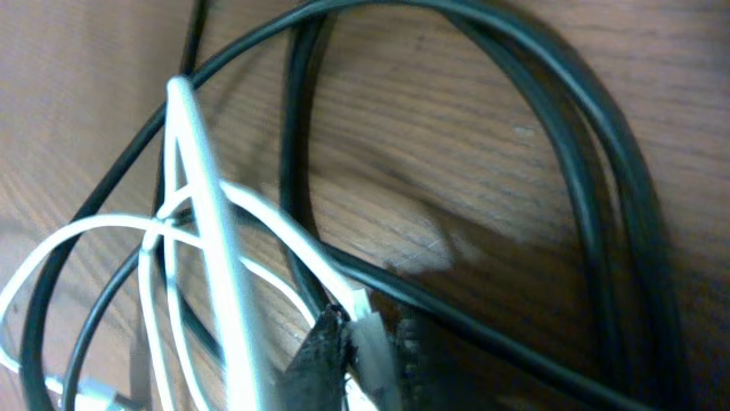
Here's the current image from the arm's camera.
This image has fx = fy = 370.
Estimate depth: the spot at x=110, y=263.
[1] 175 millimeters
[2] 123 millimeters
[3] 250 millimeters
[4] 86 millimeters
1
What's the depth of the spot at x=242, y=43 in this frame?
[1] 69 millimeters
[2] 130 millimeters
2
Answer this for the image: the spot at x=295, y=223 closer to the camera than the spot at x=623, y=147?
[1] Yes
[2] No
2
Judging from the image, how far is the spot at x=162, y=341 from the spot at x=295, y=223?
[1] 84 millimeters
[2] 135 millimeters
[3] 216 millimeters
1
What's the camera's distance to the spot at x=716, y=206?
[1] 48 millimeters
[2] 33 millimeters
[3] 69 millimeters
3
